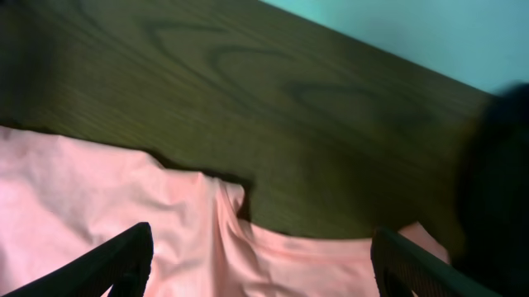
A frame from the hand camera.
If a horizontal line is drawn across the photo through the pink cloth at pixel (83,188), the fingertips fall below it.
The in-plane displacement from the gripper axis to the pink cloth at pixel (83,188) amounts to 19 cm left and 8 cm down.
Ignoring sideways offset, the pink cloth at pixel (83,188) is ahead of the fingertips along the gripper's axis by 16 cm.
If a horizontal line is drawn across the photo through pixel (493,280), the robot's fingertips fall above it.
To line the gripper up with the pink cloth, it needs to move 19 cm left.
